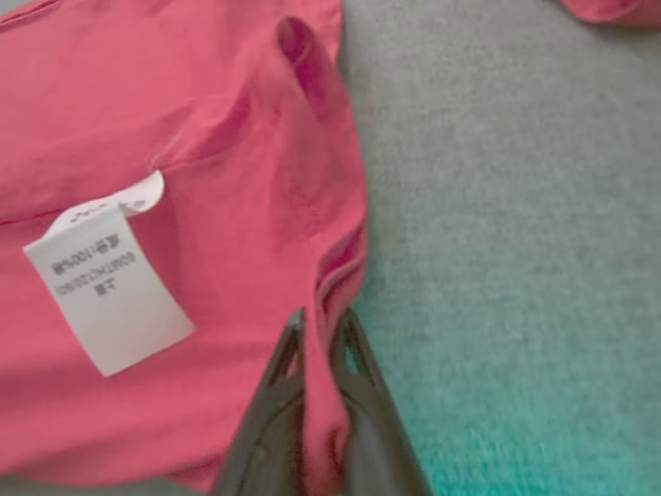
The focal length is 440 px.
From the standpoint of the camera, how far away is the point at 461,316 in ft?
0.322

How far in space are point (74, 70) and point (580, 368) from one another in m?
0.203

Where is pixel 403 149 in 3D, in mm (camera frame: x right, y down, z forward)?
(20, -27, 126)

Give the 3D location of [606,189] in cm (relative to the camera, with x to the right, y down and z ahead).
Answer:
(6.7, -1.4, 10.9)

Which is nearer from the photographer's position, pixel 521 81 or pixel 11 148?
pixel 521 81

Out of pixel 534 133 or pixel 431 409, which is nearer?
pixel 431 409

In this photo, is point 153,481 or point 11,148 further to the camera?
point 11,148

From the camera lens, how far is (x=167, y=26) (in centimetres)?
17.7

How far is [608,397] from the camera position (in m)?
0.085

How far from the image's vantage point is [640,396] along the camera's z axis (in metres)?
0.084

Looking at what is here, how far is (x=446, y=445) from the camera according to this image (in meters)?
0.085

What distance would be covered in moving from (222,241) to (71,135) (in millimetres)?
79

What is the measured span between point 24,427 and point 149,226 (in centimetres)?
5.8

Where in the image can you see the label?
(107, 287)

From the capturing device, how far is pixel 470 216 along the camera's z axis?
0.364 feet

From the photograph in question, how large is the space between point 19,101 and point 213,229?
0.118 m

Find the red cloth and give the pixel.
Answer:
(320, 392)

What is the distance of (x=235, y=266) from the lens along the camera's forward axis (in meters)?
0.112

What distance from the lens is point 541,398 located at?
8.7 centimetres
